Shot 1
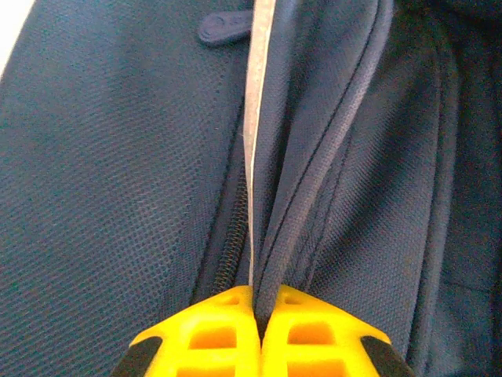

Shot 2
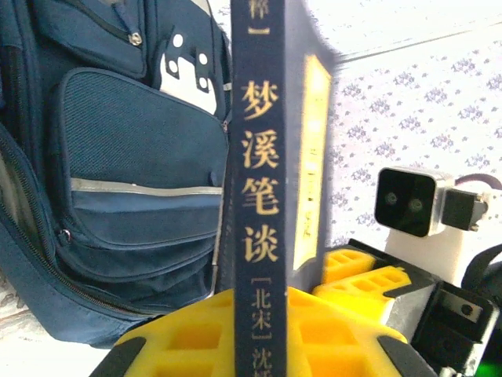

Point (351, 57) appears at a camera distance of 80.4 cm.
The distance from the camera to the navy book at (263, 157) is 5.3 cm.
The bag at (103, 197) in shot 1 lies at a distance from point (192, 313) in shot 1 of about 6.0 cm.
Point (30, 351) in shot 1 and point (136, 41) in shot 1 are 12.5 cm apart.
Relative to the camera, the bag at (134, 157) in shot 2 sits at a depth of 28.2 cm.
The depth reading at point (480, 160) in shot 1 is 16.6 cm.
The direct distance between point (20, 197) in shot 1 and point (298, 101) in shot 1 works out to 10.9 cm.
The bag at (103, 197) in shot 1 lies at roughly 10.9 cm from the camera.
